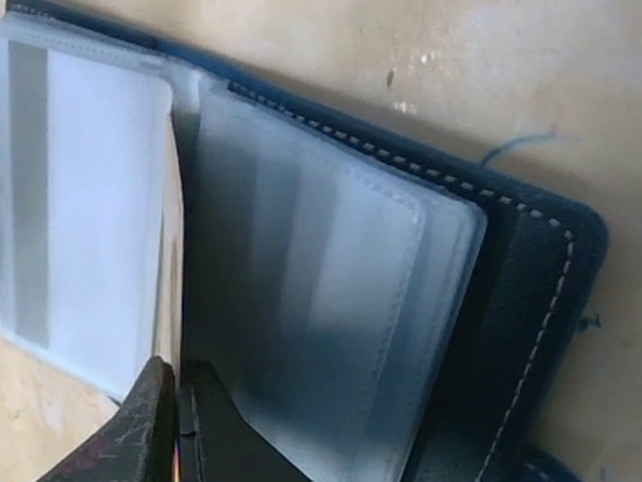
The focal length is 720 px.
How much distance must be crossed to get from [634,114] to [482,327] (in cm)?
3.7

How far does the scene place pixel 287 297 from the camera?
137 millimetres

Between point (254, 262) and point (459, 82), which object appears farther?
point (254, 262)

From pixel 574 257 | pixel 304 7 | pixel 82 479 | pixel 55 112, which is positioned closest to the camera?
pixel 82 479

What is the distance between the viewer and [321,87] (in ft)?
0.44

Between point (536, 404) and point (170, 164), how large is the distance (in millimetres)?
82

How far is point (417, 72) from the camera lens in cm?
12.2

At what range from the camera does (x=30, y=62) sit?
0.546 feet

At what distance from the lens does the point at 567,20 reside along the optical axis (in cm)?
10.6

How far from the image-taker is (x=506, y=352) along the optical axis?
117 mm

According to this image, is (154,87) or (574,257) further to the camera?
(154,87)

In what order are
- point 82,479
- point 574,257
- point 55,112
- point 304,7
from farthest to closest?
1. point 55,112
2. point 304,7
3. point 574,257
4. point 82,479

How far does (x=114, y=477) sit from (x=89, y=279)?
0.10 m

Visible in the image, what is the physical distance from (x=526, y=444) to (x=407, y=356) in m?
0.02

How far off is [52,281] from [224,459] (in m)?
0.12

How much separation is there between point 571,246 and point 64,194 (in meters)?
0.12

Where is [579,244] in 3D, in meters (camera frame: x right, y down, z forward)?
(0.036, 0.001, 0.109)

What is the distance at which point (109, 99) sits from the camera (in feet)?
0.52

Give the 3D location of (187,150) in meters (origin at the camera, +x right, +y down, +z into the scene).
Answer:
(-0.028, -0.019, 0.148)

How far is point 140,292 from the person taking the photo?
16.9 cm

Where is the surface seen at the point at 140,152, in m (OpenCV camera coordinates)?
(-0.040, -0.020, 0.156)

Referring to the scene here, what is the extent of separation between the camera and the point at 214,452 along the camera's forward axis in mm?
92
